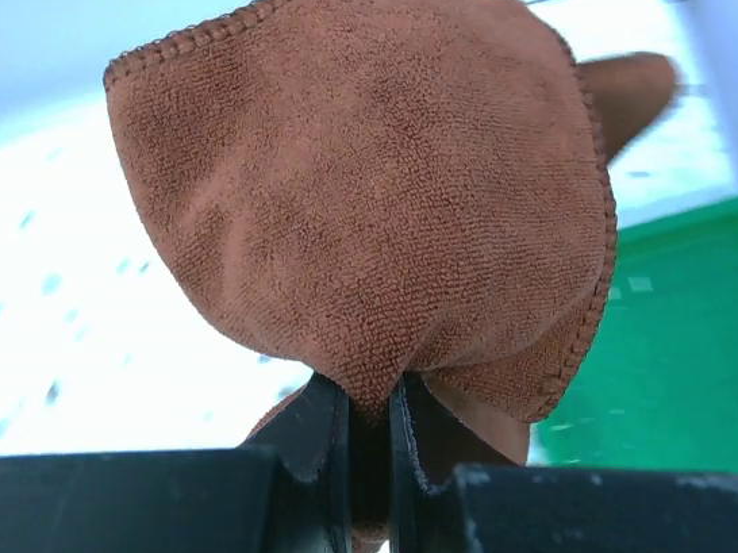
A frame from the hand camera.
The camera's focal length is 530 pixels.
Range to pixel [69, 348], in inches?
roughly 19 inches
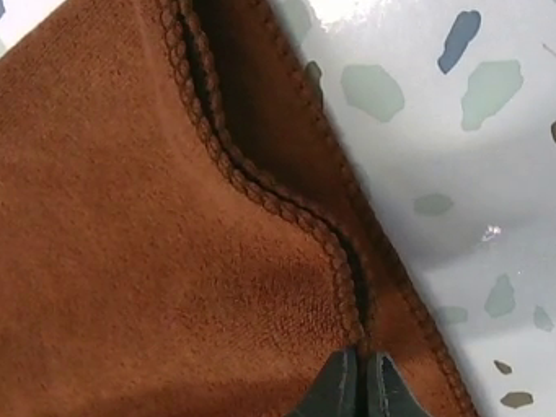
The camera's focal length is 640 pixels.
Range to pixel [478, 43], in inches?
roughly 6 inches
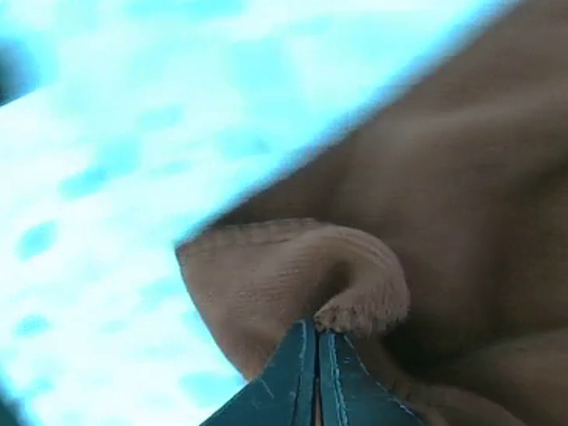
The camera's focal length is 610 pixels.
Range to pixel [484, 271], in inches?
roughly 7 inches
